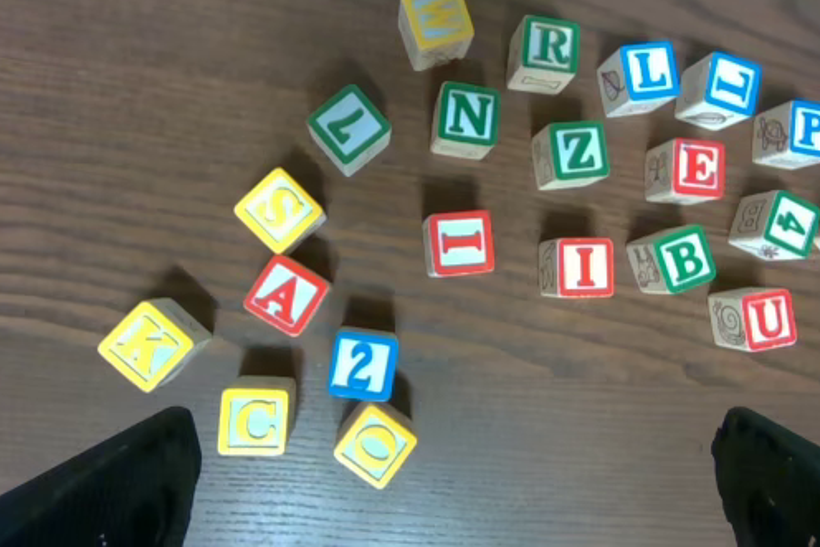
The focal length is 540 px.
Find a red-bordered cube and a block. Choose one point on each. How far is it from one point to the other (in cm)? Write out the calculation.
Red-bordered cube: at (288, 291), depth ~ 24.9 cm
Block: at (159, 337), depth ~ 23.9 cm
Gap across the image ~ 5.9 cm
Depth gap = 24.9 - 23.9 = 1.0 cm
Total distance = sqrt(gap across the image**2 + depth gap**2) = sqrt(5.9**2 + 1.0**2) = 6.0 cm
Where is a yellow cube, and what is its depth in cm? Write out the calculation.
Location: (280, 214)
Edge pixels: (254, 186), (304, 236)
Size in the image = sqrt((304 - 254)**2 + (236 - 186)**2) = 71 px
True size ~ 3.3 cm
Depth = focal length * true size / size in the image = 540 * 3.3 / 71 = 25.1 cm
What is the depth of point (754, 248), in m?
0.31
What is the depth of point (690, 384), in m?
0.31
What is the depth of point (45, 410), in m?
0.26
